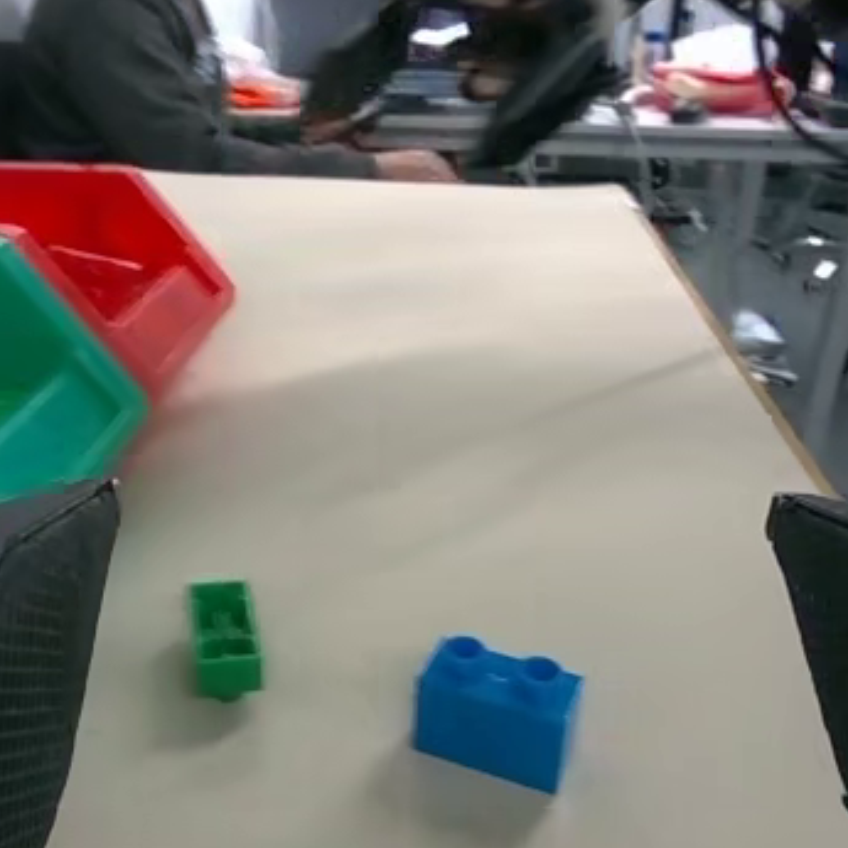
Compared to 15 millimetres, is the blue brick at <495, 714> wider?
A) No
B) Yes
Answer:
B) Yes
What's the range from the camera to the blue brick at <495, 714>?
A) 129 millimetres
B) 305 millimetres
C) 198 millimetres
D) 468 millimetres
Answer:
C) 198 millimetres
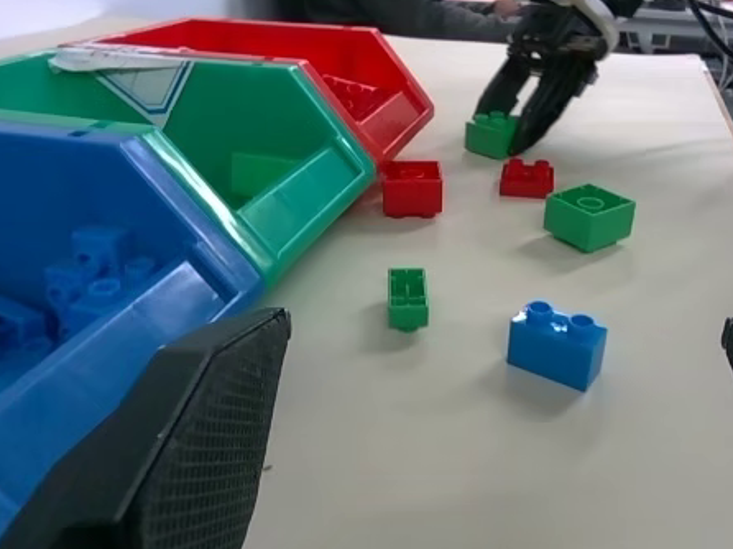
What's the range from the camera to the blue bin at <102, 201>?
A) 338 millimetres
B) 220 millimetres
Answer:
B) 220 millimetres
